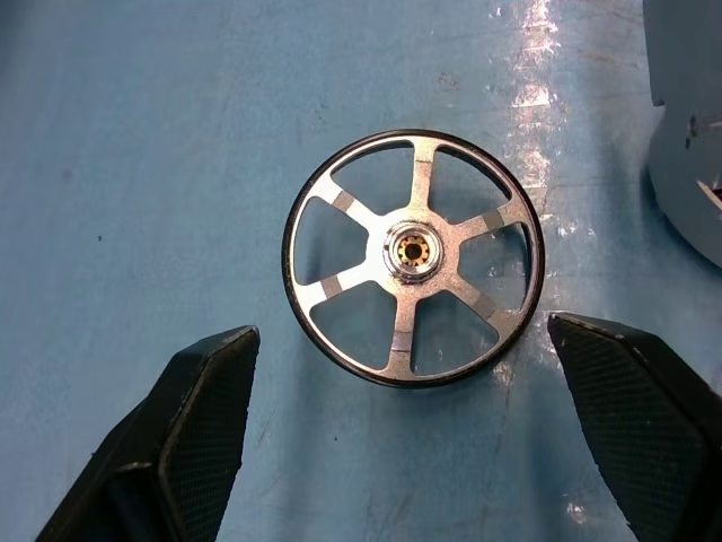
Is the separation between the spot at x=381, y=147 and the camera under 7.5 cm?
nope

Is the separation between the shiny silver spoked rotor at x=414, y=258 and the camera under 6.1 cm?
nope

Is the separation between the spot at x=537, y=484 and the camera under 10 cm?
nope

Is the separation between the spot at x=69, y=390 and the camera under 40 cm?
yep

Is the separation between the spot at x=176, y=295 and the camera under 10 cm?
nope

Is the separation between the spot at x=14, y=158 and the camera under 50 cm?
yep

